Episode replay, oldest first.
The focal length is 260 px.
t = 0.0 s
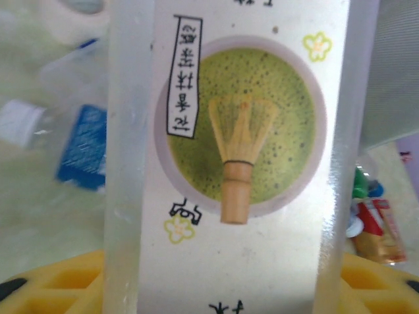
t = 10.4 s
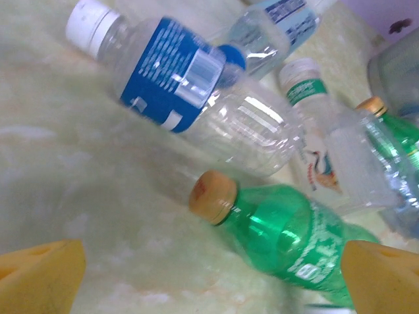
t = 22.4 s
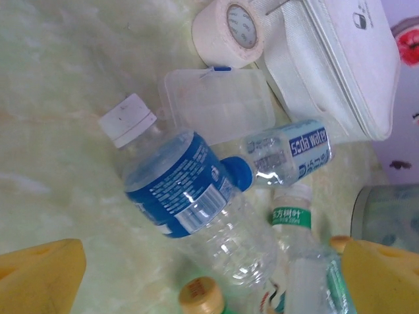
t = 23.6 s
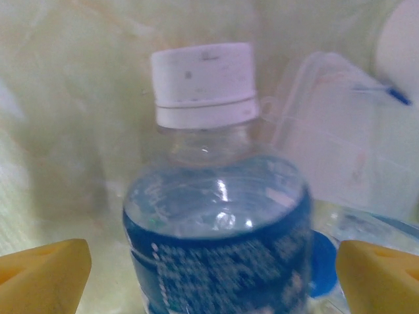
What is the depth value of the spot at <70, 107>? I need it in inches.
3.7 inches
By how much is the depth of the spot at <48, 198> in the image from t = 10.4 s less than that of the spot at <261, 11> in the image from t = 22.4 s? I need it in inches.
4.3 inches
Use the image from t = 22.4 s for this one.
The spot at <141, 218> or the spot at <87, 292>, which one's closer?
The spot at <87, 292>
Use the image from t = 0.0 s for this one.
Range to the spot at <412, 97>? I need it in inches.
13.8 inches
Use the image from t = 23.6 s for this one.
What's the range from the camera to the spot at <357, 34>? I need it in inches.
5.5 inches
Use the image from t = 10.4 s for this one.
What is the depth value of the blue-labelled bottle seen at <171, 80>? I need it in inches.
5.7 inches
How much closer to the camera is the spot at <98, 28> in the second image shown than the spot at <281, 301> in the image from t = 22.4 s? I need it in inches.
3.1 inches
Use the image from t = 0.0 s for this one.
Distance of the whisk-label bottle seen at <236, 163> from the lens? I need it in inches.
2.1 inches
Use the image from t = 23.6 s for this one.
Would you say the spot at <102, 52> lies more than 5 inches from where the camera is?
No
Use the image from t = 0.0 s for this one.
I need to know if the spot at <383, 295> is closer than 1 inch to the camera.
No
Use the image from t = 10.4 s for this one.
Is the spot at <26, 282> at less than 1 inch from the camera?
No
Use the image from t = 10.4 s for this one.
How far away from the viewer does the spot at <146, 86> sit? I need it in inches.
5.7 inches
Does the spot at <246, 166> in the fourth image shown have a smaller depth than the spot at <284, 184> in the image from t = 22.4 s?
Yes
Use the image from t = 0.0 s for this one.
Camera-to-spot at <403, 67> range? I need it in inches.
13.4 inches
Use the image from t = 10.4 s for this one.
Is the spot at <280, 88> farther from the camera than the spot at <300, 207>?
Yes
